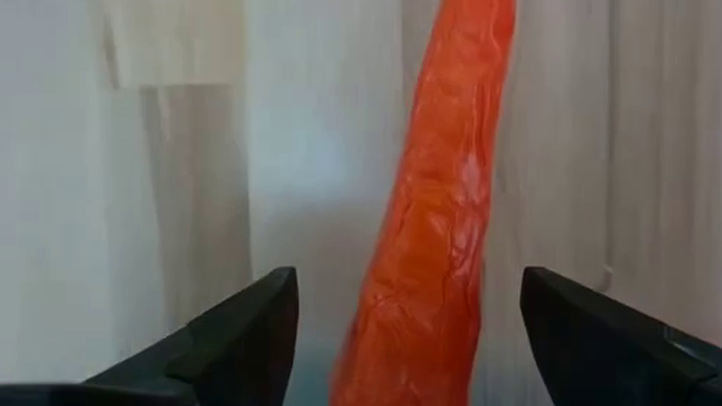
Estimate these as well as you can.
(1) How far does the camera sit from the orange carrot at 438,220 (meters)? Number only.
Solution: 0.095
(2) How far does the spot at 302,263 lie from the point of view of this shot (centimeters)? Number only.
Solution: 13.2
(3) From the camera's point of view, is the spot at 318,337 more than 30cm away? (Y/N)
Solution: N
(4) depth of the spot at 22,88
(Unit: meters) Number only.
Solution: 0.136
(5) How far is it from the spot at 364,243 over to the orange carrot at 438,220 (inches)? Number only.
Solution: 1.5
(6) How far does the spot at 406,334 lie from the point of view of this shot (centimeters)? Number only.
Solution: 9.1
